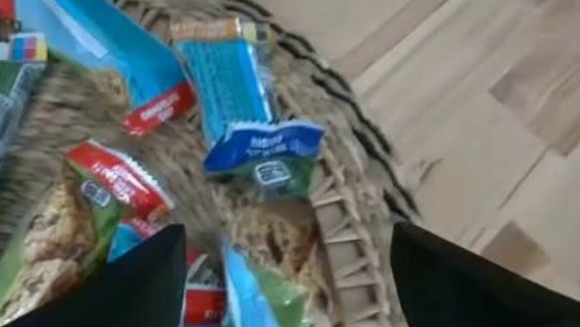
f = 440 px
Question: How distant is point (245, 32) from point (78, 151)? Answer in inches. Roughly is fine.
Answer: 3 inches

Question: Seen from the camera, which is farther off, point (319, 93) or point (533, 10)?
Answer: point (533, 10)

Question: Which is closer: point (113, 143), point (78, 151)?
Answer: point (78, 151)

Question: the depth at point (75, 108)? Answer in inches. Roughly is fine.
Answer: 7 inches

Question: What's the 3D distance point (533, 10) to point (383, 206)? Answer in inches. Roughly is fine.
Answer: 5 inches

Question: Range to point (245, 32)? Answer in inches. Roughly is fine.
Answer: 7 inches

